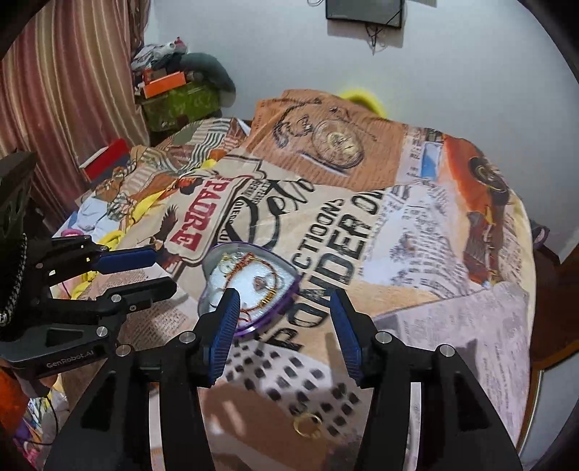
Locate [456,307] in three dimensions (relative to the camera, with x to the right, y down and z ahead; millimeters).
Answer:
(187, 72, 178)

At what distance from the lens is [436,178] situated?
17.69 inches

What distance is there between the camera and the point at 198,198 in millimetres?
308

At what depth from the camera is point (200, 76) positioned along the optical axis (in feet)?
3.704

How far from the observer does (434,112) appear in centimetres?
87.8

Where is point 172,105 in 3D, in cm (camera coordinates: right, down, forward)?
(-71.2, -86.4, 113.2)

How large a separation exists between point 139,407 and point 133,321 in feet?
0.631

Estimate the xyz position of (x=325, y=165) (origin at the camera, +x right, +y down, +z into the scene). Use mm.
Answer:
(95, -162, 461)

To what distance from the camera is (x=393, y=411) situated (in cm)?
4.2

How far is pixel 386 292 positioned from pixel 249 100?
64.08 inches

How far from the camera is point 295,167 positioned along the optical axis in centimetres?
45.3

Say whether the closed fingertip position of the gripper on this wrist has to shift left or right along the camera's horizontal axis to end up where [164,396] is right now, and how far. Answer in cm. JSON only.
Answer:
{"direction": "left", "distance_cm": 3.6}

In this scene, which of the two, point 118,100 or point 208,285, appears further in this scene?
point 118,100

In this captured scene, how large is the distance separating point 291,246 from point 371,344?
0.193 m

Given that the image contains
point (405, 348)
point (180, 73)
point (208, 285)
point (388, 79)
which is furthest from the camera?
point (180, 73)

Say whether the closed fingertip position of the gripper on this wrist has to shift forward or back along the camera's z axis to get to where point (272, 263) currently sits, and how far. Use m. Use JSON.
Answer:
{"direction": "forward", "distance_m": 0.093}

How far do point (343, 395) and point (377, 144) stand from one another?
0.566 meters

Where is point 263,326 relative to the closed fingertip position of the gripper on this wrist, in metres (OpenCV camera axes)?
(-0.019, 0.047, 0.073)

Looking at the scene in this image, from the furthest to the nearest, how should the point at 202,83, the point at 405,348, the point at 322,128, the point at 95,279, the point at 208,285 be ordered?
the point at 202,83 > the point at 322,128 > the point at 95,279 > the point at 208,285 > the point at 405,348

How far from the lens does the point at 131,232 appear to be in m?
0.311

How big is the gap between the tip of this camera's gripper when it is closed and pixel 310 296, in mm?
103

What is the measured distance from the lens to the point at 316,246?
25.8cm

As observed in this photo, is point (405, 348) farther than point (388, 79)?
No

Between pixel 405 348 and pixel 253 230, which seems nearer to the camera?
pixel 405 348

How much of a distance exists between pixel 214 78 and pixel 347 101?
1132mm

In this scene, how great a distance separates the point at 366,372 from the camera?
0.212ft

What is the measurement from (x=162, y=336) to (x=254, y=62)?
5.217 ft
